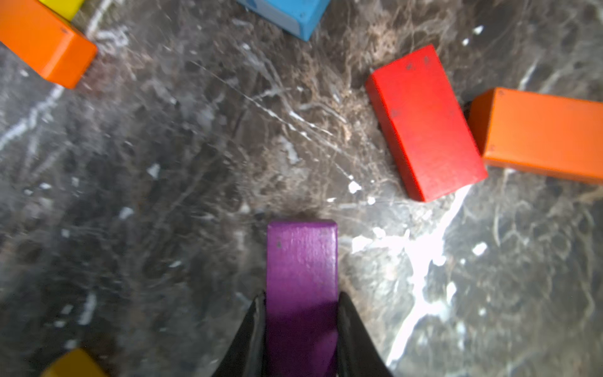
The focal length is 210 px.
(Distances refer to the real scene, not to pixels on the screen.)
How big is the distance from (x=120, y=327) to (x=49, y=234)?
68 mm

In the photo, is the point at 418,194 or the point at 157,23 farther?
the point at 157,23

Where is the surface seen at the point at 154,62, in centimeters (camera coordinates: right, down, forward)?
(-8.1, -6.4, 12.1)

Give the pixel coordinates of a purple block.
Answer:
(301, 261)

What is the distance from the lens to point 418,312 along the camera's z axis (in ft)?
0.348

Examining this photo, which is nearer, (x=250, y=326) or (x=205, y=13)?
(x=250, y=326)

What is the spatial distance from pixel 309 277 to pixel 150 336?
0.104 metres

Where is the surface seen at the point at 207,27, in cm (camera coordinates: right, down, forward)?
(-5.0, -8.1, 11.8)

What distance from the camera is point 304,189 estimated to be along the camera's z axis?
0.368 feet

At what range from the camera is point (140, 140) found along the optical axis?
12.1 cm

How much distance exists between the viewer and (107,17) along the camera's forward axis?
0.407ft

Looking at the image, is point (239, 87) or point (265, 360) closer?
point (265, 360)

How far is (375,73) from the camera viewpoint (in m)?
0.096

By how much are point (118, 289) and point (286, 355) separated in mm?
105

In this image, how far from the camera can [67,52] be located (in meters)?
0.113

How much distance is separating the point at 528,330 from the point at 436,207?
0.226ft

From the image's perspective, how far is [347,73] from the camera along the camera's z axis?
11.1 cm

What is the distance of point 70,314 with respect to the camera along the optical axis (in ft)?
0.408
